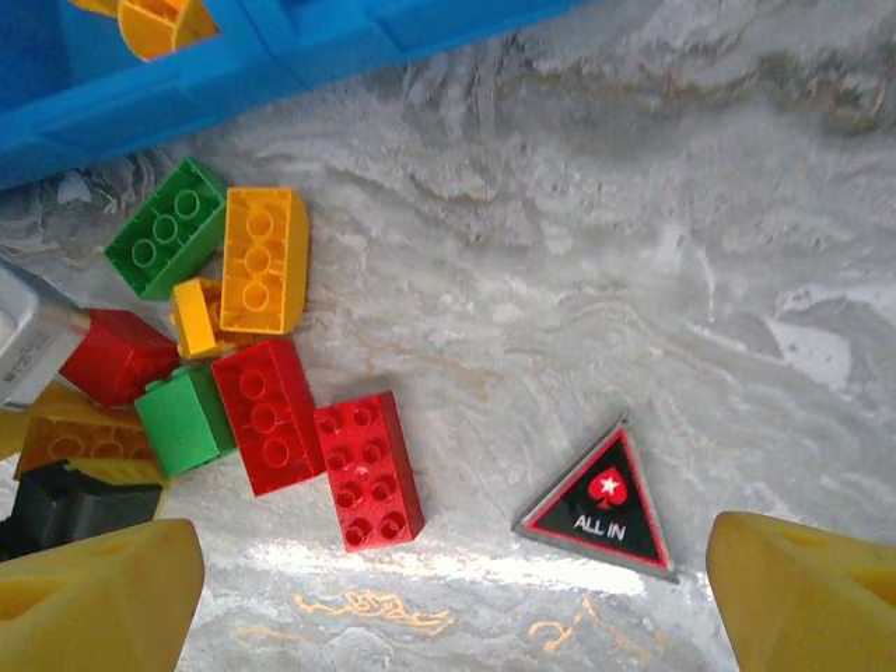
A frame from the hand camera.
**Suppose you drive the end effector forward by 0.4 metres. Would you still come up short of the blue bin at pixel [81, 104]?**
no

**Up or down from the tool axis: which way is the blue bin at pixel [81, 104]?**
up

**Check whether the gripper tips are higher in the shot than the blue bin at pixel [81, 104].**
no

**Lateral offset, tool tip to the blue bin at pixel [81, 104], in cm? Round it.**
left: 15 centimetres

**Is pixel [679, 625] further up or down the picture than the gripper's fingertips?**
down

